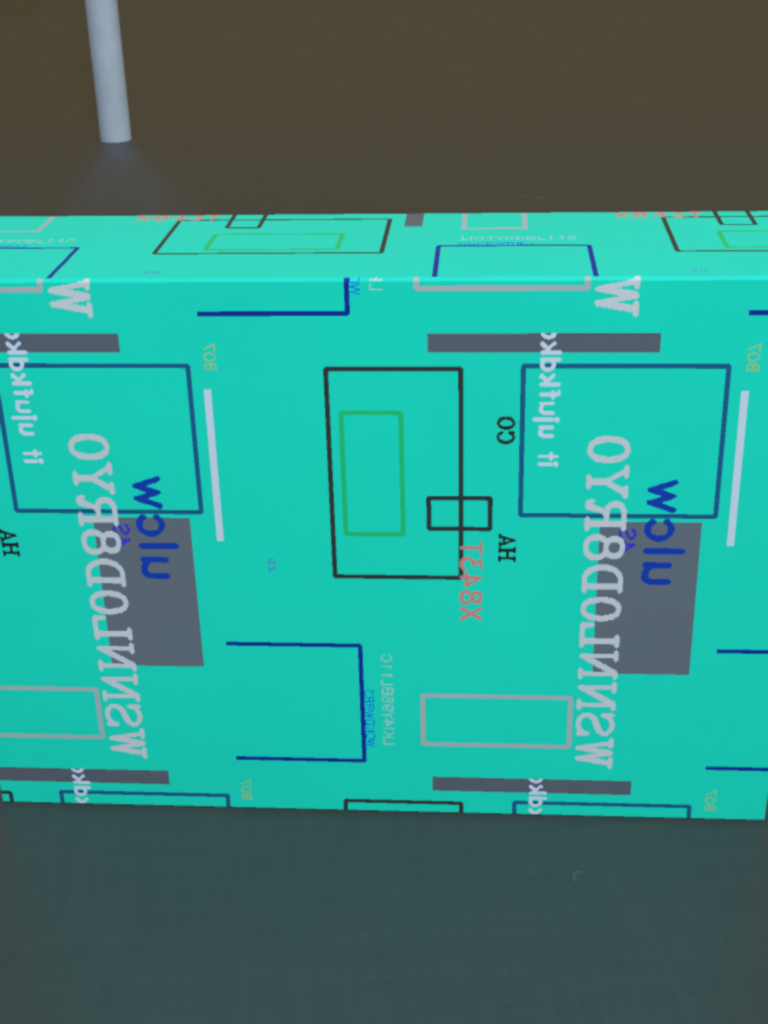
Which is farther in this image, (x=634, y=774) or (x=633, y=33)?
(x=633, y=33)

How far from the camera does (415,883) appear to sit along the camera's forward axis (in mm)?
368

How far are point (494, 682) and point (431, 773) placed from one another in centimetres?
3.5

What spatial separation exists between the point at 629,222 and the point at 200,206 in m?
0.717

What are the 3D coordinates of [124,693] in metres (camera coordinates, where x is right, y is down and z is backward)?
(-0.071, 0.050, -0.383)

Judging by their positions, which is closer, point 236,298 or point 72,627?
point 236,298

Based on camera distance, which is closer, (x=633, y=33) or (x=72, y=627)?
(x=72, y=627)

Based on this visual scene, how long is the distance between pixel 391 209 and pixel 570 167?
0.621 feet

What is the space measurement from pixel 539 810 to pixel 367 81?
4.140 ft

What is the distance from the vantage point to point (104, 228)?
1.223 feet

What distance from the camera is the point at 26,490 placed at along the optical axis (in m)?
0.357

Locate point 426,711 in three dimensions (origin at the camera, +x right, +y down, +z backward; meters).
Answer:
(0.012, 0.054, -0.379)

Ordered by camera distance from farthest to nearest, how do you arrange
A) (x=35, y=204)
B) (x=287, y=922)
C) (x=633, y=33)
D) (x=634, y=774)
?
(x=633, y=33), (x=35, y=204), (x=634, y=774), (x=287, y=922)

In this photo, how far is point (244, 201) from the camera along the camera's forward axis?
41.21 inches

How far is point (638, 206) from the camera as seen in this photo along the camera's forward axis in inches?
39.51

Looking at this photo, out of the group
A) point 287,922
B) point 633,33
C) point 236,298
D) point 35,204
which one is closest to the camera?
point 236,298

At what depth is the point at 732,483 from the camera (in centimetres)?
34.2

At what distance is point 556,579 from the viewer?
14.09 inches

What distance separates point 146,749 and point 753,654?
0.552ft

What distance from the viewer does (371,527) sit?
1.164ft

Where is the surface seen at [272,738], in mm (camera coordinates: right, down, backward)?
(-31, 63, -386)

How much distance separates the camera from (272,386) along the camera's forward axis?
340 mm

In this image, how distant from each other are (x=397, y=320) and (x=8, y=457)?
0.106 metres
